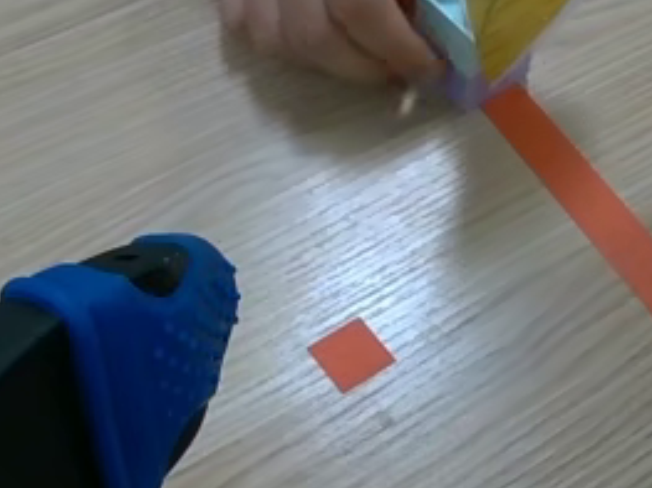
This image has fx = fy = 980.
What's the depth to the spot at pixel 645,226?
326 mm.
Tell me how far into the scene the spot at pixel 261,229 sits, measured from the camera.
334 mm.
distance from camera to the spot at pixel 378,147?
349 mm.
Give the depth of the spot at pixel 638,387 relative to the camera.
297 mm.
